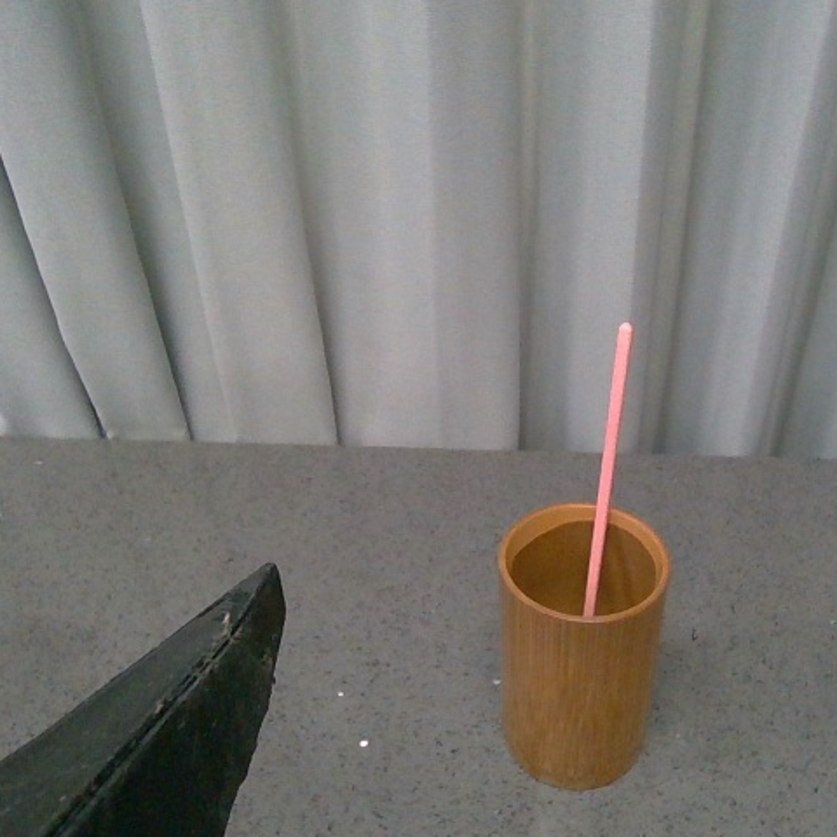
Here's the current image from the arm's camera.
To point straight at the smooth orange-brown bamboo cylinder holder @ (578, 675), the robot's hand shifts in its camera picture down.
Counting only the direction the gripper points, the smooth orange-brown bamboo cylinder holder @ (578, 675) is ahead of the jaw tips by 6 inches.
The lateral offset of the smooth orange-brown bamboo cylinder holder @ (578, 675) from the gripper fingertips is 1 inch to the right.
